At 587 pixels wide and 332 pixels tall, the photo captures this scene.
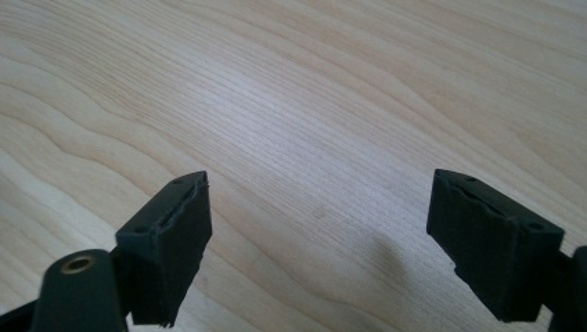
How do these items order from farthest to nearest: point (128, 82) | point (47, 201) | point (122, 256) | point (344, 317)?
1. point (128, 82)
2. point (47, 201)
3. point (344, 317)
4. point (122, 256)

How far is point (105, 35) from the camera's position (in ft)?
0.572

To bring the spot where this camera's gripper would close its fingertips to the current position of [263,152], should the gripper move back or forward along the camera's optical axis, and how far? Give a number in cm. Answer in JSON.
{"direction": "forward", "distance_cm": 2.7}

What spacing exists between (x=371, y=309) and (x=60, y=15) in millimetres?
236

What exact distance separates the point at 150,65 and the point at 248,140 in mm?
75

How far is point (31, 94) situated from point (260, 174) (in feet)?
0.429

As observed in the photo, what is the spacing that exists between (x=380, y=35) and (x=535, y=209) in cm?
11.7

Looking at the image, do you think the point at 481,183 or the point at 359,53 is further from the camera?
the point at 359,53

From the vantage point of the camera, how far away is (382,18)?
178 millimetres

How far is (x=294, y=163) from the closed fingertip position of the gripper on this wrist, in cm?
2.7

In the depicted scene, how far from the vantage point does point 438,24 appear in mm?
175

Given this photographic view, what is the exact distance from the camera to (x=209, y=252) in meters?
0.120

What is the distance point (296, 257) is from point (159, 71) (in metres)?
0.123

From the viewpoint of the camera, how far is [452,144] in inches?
5.52

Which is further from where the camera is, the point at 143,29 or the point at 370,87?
the point at 143,29

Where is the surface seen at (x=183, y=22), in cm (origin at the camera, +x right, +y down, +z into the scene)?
(-6.5, -8.6, 17.8)

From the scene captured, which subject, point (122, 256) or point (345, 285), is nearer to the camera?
point (122, 256)

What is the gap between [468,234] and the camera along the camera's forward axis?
0.258ft

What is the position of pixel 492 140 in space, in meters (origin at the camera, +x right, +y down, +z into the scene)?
(0.094, -0.013, 0.141)

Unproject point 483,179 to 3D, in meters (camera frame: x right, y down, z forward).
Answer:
(0.085, 0.005, 0.132)

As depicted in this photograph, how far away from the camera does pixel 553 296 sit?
64 millimetres

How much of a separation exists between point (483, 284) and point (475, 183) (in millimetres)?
27

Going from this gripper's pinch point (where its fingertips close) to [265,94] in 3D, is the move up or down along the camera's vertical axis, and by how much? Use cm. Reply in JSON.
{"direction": "up", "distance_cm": 4.5}

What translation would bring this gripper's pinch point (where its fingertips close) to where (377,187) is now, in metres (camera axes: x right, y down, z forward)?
(0.028, 0.001, 0.019)

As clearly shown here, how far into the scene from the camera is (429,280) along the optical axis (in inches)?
4.51

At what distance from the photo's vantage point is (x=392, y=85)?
0.511ft

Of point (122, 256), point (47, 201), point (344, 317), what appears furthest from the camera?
point (47, 201)
